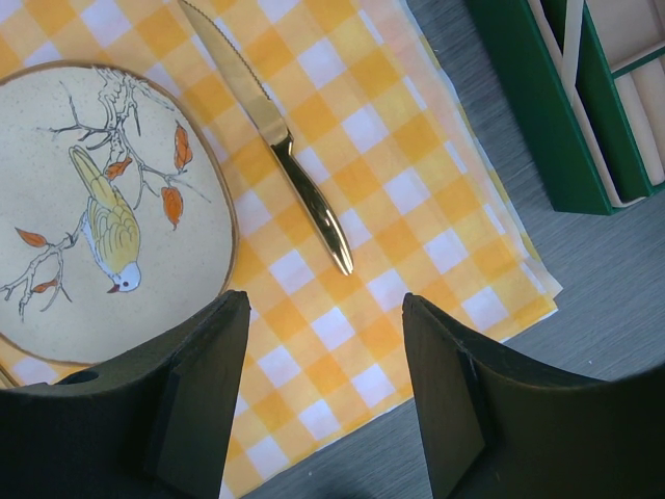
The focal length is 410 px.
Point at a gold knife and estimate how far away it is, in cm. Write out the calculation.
Location: (301, 177)
Endpoints: (262, 138), (286, 124)
Size in pixels = sqrt((286 - 262)^2 + (138 - 124)^2) = 28 px
True size: about 1.9 cm
Depth = focal length * true size / size in pixels = 410 * 1.9 / 28 = 27.8 cm
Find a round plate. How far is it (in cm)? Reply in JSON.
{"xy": [104, 208], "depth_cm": 27.9}
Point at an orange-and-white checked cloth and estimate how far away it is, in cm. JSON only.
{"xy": [416, 135], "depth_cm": 28.2}
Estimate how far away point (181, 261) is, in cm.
28.4
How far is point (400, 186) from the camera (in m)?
0.288
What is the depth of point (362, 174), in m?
0.286
